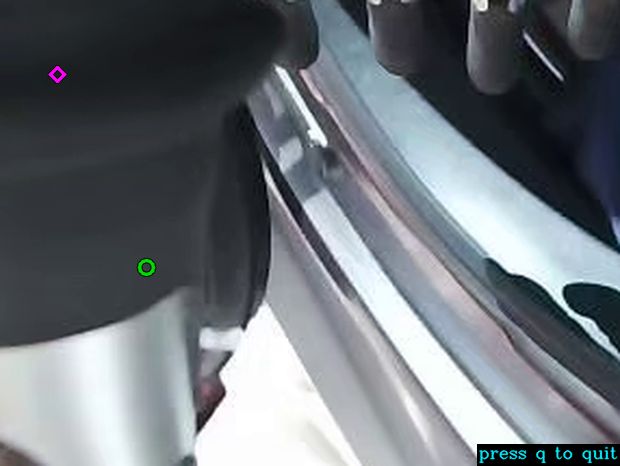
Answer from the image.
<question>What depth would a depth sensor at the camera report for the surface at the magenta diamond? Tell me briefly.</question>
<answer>The camera is 0.058 m from the surface at the magenta diamond.</answer>
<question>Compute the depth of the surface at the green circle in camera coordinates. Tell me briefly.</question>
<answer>The surface at the green circle sits about 0.074 m away.</answer>
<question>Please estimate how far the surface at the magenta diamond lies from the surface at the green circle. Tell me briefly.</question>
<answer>It's about 0.023 m.</answer>
